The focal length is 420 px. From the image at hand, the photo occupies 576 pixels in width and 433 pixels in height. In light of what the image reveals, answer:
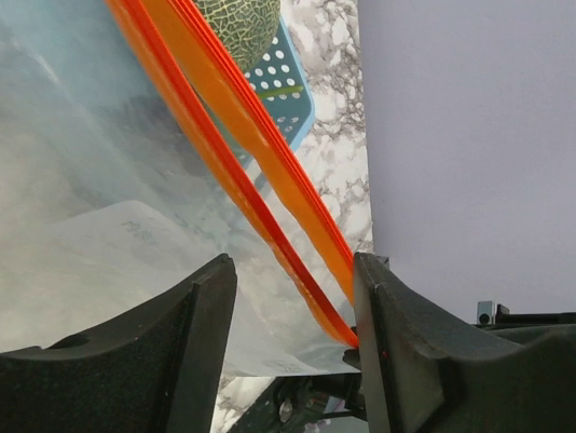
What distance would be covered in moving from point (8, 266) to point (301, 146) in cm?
37.3

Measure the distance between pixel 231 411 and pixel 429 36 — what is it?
0.625 m

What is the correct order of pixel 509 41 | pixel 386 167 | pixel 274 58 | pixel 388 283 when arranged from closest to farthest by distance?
pixel 388 283, pixel 274 58, pixel 509 41, pixel 386 167

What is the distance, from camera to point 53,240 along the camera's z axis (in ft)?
1.021

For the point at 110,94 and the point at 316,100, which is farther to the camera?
the point at 316,100

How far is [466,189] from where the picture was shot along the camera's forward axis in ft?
2.377

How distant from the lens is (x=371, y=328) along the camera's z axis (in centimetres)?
10.7

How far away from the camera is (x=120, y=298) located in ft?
1.185

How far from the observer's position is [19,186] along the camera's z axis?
290 millimetres

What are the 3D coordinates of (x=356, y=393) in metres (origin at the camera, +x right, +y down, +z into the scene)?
(0.093, 0.239, 0.570)

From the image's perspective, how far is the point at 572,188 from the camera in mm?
633

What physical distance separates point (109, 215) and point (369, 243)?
0.548m

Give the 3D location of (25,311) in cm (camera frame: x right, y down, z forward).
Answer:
(-18.0, 6.5, 30.0)

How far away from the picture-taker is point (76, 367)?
52 mm

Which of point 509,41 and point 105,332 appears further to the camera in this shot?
point 509,41

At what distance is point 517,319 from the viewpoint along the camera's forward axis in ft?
0.697

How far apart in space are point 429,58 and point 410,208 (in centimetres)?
27.1
